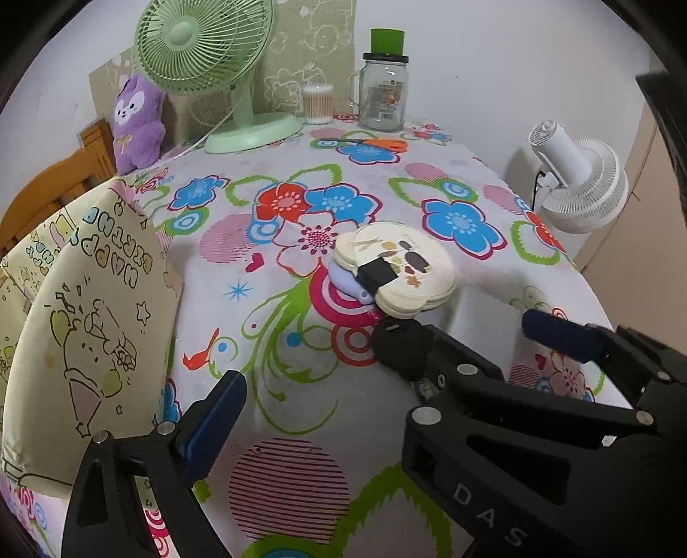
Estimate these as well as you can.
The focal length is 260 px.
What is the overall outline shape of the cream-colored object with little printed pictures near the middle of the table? Rounded, with scalloped cloud-like edges
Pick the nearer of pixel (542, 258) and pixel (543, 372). pixel (543, 372)
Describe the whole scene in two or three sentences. A table covered with a colorful floral cloth holds a pale green fan, a clear mug-style jar with a green top, a small container of thin sticks, orange-handled scissors and a cream-colored object with printed pictures. A purple plush toy and a cream fabric bin with cartoon drawings are on the left, and a white fan is on the right. Black gripper jaws reach in from the bottom of the view.
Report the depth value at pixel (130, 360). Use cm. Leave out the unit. 9.1
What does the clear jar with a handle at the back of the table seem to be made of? Clear glass
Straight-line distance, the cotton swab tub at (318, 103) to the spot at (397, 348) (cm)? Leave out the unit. 44.4
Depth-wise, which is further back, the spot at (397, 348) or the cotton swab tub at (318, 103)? cotton swab tub
